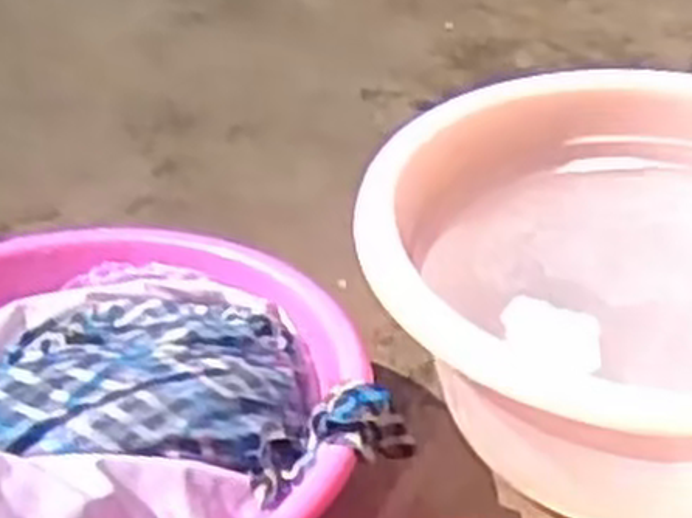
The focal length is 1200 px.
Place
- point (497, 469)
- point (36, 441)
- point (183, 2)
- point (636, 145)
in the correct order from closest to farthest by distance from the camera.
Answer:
point (36, 441)
point (497, 469)
point (636, 145)
point (183, 2)

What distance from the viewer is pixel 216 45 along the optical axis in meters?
1.307

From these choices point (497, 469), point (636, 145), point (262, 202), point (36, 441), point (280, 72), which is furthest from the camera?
point (280, 72)

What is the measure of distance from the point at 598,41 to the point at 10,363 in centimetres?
83.4

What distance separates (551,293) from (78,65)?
27.32 inches

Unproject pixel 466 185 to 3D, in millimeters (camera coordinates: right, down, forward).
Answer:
(89, -54, 882)

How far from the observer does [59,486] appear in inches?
24.58

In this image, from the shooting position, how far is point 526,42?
132.0cm

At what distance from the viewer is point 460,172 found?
869 mm

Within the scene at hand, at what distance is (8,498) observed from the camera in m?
0.607

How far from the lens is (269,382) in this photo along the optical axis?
0.723m

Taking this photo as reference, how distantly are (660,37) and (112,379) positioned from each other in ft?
2.840

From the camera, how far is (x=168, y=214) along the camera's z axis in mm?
1035

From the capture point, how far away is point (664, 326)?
744 millimetres

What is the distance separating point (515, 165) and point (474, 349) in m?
0.276

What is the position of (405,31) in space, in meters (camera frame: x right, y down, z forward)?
(0.067, -0.255, 1.344)

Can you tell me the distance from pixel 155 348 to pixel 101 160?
46.2cm

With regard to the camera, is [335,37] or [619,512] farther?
[335,37]

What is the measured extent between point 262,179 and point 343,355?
354 millimetres

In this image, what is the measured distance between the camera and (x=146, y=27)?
1374 mm

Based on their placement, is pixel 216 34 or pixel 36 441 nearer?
pixel 36 441

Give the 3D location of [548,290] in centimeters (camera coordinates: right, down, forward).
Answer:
(13.4, 2.1, 78.8)
